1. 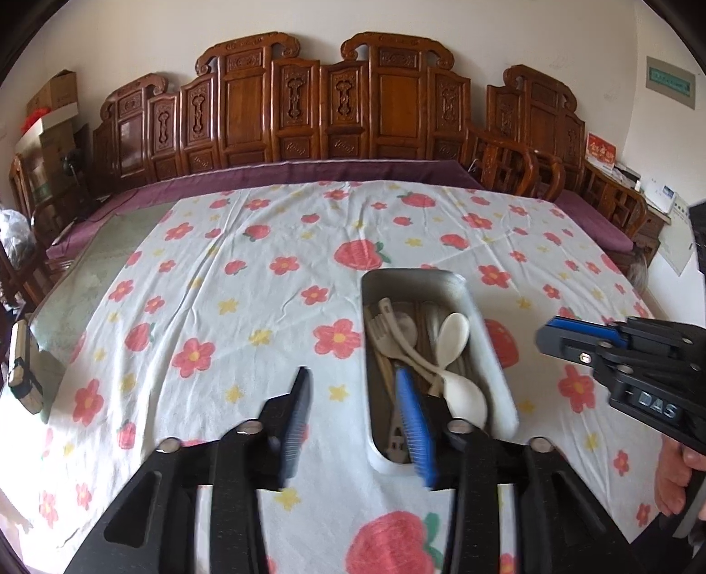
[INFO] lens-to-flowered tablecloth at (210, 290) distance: 361 mm
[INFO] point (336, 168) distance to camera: 1051 mm
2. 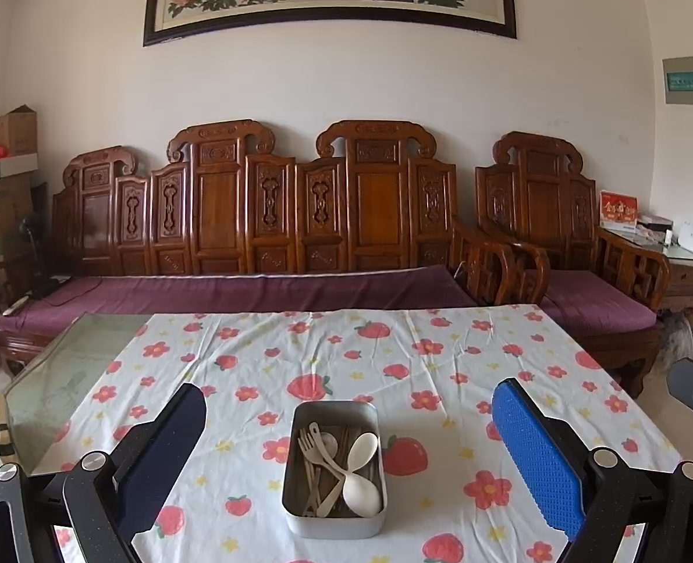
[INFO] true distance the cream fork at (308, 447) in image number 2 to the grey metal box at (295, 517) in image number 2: 145 mm
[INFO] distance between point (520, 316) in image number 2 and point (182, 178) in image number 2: 1469 mm
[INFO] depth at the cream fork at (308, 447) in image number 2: 471 mm
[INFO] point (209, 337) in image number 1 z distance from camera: 300 mm
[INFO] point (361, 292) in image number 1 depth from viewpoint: 281 mm
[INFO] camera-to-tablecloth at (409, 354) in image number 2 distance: 731 mm
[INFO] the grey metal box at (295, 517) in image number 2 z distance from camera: 327 mm
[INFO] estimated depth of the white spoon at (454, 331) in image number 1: 282 mm
